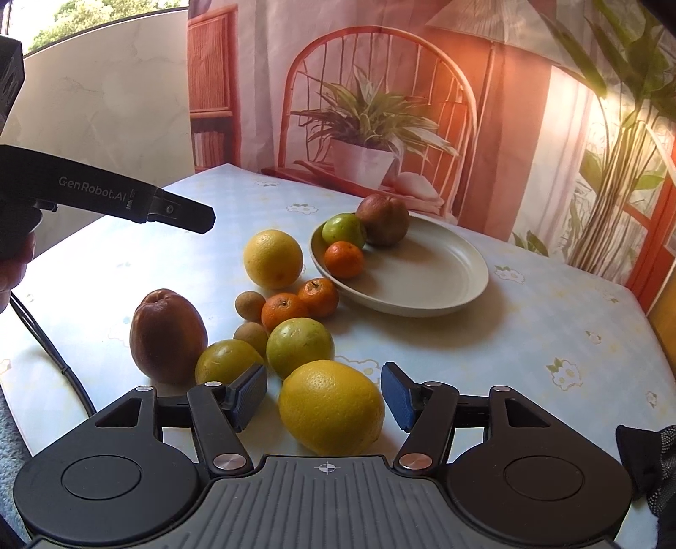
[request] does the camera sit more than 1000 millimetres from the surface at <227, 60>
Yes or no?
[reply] No.
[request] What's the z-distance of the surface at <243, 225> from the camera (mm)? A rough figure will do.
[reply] The depth is 415 millimetres.
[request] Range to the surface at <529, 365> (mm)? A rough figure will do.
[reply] About 239 millimetres from the camera.
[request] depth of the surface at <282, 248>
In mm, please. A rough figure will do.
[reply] Depth: 278 millimetres.
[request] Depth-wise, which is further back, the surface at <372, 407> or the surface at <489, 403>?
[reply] I'd go with the surface at <372, 407>.
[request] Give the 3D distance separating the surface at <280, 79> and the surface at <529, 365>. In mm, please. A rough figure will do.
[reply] I get 682 millimetres.
